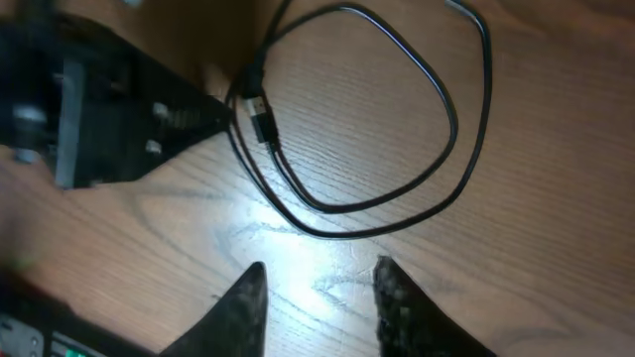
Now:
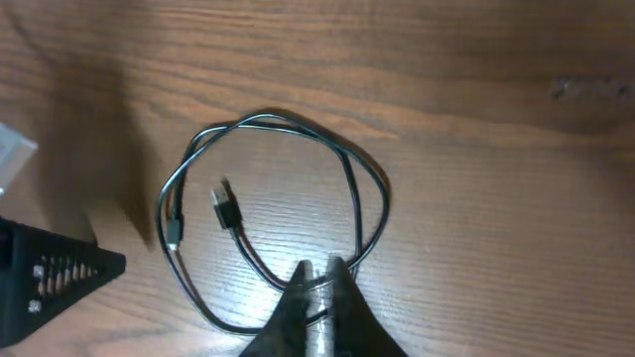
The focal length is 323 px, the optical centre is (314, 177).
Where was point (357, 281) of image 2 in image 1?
[439, 188]
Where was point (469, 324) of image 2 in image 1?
[543, 255]
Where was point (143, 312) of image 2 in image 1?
[197, 174]
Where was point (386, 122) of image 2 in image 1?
[536, 12]
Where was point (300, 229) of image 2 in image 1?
[391, 120]
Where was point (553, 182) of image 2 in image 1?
out of view
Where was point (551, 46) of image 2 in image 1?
out of view
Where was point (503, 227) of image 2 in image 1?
[626, 165]
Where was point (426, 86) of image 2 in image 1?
out of view
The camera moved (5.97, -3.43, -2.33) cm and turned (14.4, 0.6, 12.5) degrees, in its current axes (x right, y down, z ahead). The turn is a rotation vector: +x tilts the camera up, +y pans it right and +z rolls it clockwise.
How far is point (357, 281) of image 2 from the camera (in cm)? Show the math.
Same point in image 1: (439, 188)
Lens distortion: small
Corrected for the turn = (439, 188) rotated by (-14.4, -0.6, -12.5) degrees = (447, 242)
Parallax in x = 447 - 357 = 90 px
Pixels from centre = 447 - 314 = 133 px
Depth = (focal length × move right - pixels from centre × move ahead) / parallax = (323 × 5.97 - 133 × (-2.33)) / 90 = (1928.31 - (-309.89)) / 90 = 2238.2 / 90 = 24.9 cm
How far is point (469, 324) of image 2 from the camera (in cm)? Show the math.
Same point in image 1: (543, 255)
Lens distortion: small
Corrected for the turn = (543, 255) rotated by (-14.4, -0.6, -12.5) degrees = (577, 289)
Parallax in x = 577 - 469 = 108 px
Pixels from centre = 577 - 314 = 263 px
Depth = (focal length × move right - pixels from centre × move ahead) / parallax = (323 × 5.97 - 263 × (-2.33)) / 108 = (1928.31 - (-612.79)) / 108 = 2541.1 / 108 = 23.5 cm
